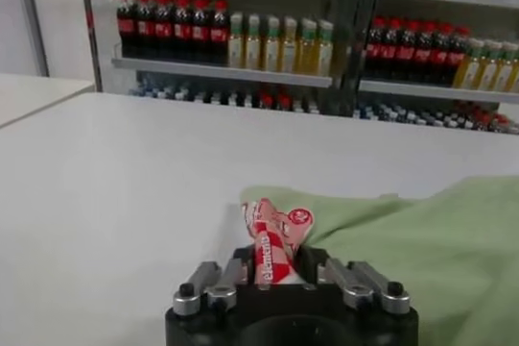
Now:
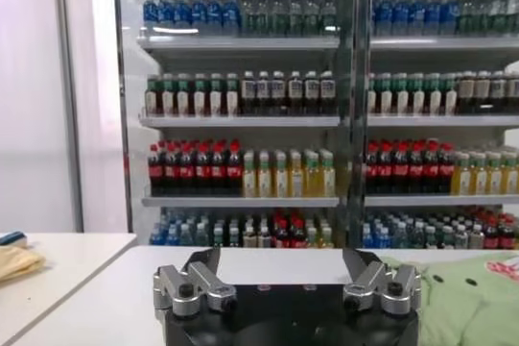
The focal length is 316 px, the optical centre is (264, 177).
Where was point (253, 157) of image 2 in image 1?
[242, 19]
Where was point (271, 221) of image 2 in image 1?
[256, 98]
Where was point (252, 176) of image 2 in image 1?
[239, 43]
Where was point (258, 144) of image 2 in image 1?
[249, 7]
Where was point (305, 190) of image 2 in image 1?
[297, 66]
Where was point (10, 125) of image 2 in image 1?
out of view
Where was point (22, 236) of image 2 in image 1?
out of view
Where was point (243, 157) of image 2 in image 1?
[229, 18]
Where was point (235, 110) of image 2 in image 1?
out of view
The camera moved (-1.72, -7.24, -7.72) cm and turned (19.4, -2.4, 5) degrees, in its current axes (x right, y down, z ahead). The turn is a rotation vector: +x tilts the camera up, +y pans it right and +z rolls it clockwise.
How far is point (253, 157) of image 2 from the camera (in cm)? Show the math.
Same point in image 1: (242, 19)
Lens distortion: small
Corrected for the turn = (242, 19) rotated by (-19.4, 2.4, -5) degrees = (249, 139)
Shift in y = 139 - 157 = -18 px
Pixels from centre = 139 - 177 = -38 px
Depth = (focal length × move down - pixels from centre × move ahead) / shift = (316 × (-7.24) - (-38) × (-7.72)) / (-18) = (-2287.84 - 293.36) / (-18) = -2581.2 / (-18) = 143.4 cm
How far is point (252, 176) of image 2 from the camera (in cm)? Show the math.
Same point in image 1: (239, 43)
Lens distortion: small
Corrected for the turn = (239, 43) rotated by (-19.4, 2.4, -5) degrees = (248, 159)
Shift in y = 159 - 176 = -17 px
Pixels from centre = 159 - 177 = -18 px
Depth = (focal length × move down - pixels from centre × move ahead) / shift = (316 × (-7.24) - (-18) × (-7.72)) / (-17) = (-2287.84 - 138.96) / (-17) = -2426.8 / (-17) = 142.8 cm
